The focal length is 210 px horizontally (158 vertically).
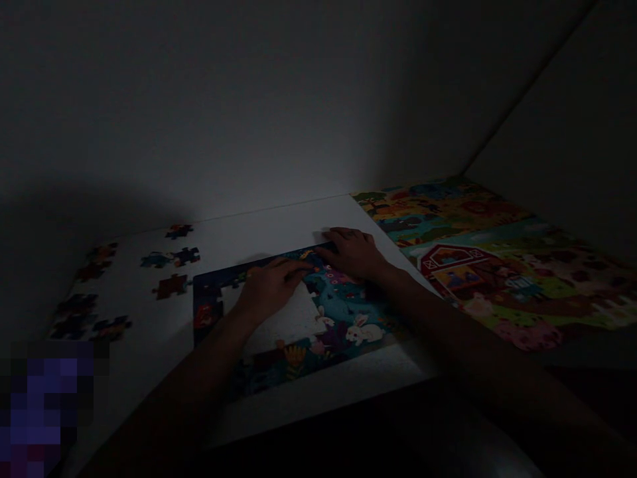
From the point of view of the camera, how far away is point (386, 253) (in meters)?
0.382

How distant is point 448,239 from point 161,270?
1.787ft

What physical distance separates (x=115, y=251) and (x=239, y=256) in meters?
0.271

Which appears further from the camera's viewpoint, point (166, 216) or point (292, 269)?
point (166, 216)

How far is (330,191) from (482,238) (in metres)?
0.337

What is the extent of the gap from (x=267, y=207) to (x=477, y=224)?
449mm

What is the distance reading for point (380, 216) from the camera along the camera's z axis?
46.2 cm

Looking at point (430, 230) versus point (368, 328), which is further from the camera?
point (430, 230)

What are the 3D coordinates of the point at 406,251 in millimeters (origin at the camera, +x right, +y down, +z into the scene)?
(160, 30, 387)

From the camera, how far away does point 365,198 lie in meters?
0.510

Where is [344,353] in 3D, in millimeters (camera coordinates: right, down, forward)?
(33, 194, 264)

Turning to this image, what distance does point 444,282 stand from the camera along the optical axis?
1.114 feet

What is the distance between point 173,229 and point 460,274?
574mm

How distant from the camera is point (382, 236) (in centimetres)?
41.5

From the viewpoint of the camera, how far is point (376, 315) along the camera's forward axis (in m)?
0.301

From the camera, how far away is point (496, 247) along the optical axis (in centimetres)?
39.1

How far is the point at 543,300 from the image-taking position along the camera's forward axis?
320mm

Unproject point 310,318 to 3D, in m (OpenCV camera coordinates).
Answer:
(-0.012, 0.153, 0.300)

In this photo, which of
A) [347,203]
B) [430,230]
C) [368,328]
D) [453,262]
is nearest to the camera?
[368,328]

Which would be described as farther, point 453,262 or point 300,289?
point 453,262

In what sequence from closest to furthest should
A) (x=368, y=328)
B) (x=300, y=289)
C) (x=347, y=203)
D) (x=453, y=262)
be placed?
(x=368, y=328) → (x=300, y=289) → (x=453, y=262) → (x=347, y=203)

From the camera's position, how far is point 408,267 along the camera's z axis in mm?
359

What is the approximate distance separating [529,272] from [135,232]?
2.497 ft
